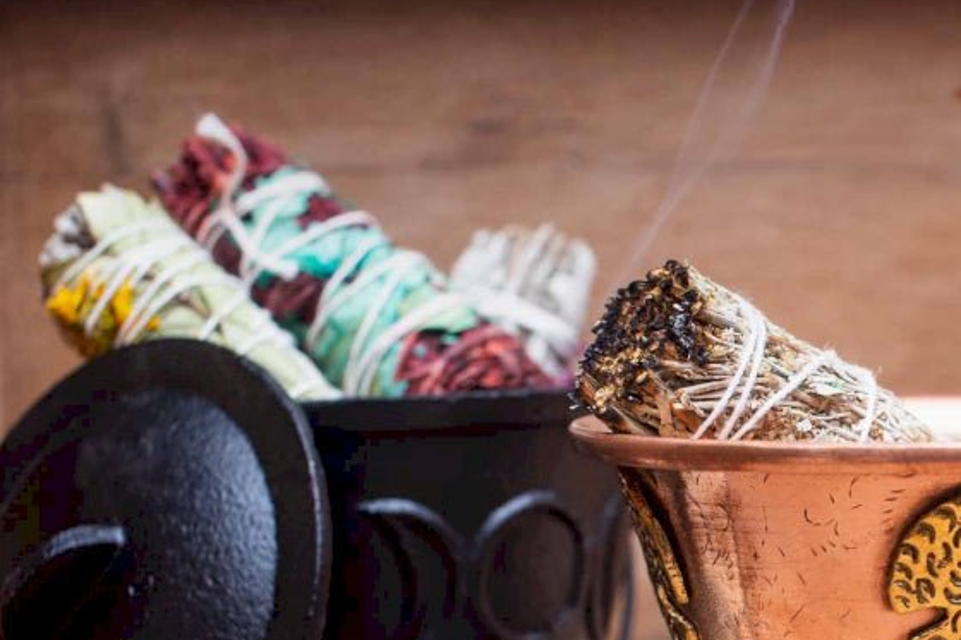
the point at (186, 431) distance from viewpoint	0.548m.
depth of the twine wrapped herb bundle @ (333, 273)	0.587m.
range to the white wrapped herb bundle @ (725, 371)	0.487m.
spatial distance the white wrapped herb bundle @ (725, 371) to the twine wrapped herb bundle @ (333, 273)	0.124m.
the point at (954, 167) depth	0.702m.
depth to the point at (139, 522)	0.541m.
the point at (956, 199) distance to camera	0.703m.
